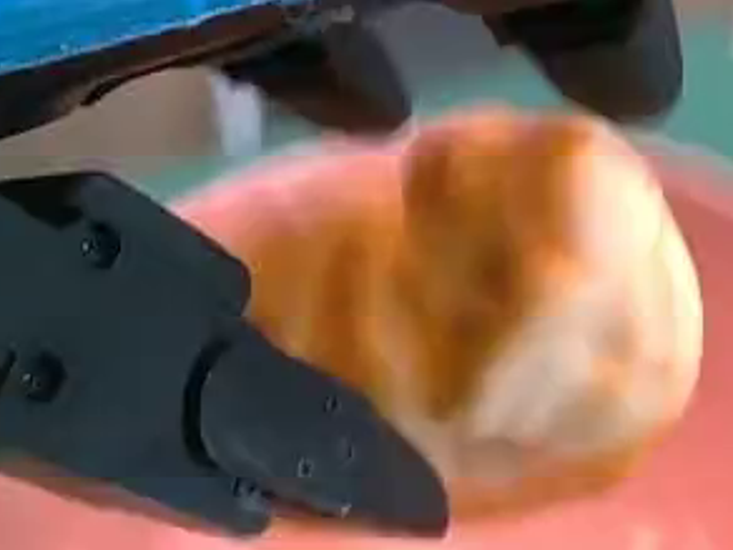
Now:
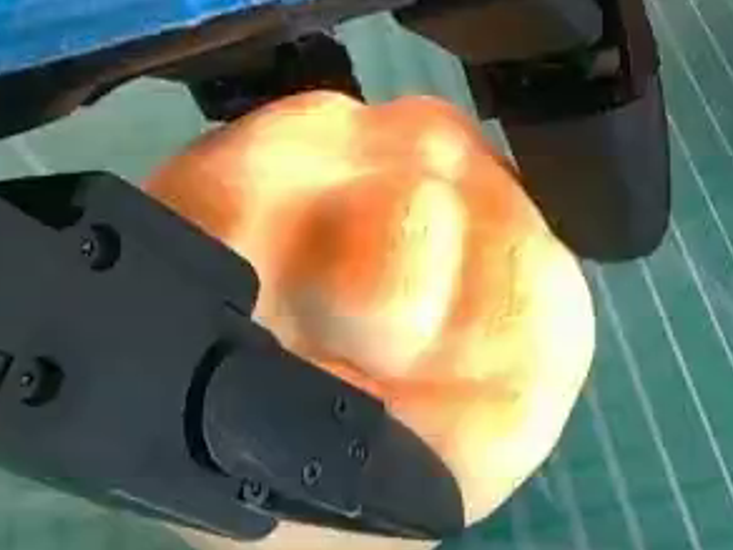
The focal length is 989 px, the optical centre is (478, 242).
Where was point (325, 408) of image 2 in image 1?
on the gripper
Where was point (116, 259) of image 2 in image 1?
on the gripper
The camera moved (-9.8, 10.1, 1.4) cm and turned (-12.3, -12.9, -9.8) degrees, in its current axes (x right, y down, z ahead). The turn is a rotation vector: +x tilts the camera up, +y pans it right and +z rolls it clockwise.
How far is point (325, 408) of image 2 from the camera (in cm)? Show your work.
Same point in image 1: it moves with the camera, so can't triangulate
Depth by eye: about 10.1 cm
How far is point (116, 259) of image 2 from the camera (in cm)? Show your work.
Same point in image 1: it moves with the camera, so can't triangulate
Depth by eye: about 8.3 cm
